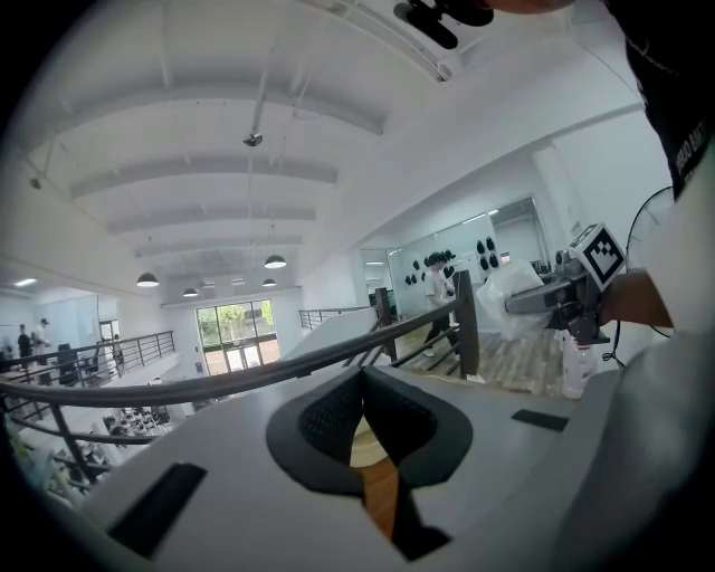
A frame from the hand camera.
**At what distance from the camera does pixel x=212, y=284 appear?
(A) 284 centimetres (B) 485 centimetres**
(B) 485 centimetres

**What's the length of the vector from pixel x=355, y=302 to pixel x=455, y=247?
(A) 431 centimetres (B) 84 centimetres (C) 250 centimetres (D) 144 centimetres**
(C) 250 centimetres

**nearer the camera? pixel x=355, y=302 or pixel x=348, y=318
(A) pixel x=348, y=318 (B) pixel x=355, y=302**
(A) pixel x=348, y=318

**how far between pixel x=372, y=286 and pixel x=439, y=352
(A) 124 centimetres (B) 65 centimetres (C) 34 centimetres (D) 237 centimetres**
(D) 237 centimetres

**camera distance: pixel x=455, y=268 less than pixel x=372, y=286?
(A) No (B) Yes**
(B) Yes

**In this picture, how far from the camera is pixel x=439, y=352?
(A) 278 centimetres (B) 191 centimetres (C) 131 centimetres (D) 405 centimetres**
(A) 278 centimetres

